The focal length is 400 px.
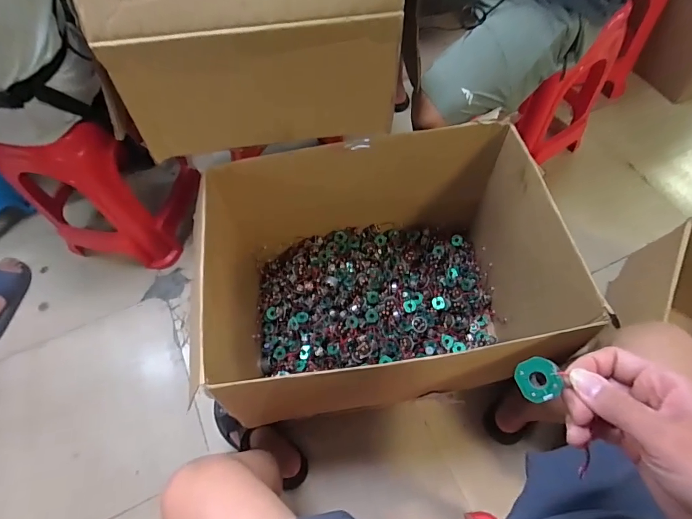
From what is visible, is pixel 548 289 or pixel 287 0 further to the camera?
pixel 548 289

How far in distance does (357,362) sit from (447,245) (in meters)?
0.417

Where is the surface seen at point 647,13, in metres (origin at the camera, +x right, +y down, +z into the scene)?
(0.909, -0.739, 1.176)

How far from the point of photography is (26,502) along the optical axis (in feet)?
3.142

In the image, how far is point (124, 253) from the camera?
1166mm

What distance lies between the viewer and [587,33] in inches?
31.05

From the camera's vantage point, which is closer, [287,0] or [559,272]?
[287,0]

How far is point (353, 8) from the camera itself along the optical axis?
1.816ft

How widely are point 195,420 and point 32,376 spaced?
484 millimetres

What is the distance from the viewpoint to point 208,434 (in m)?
0.991

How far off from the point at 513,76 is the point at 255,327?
2.624 ft

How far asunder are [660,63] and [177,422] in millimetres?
1804

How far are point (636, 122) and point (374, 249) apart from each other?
984 mm

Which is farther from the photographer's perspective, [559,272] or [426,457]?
[426,457]

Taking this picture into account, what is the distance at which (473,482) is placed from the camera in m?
0.919

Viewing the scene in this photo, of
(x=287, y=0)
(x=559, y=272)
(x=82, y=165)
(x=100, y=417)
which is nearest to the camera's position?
(x=287, y=0)

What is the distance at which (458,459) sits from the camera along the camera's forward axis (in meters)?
0.941

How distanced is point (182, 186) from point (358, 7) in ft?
2.631

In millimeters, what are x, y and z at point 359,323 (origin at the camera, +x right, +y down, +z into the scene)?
(34, 161, 996)

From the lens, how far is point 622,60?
4.272 feet

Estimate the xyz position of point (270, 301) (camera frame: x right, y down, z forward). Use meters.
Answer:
(-0.202, 0.114, 1.067)

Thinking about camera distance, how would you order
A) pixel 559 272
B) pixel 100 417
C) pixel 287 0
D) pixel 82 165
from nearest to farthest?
pixel 287 0 → pixel 559 272 → pixel 82 165 → pixel 100 417

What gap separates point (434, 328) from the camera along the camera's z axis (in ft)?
3.327
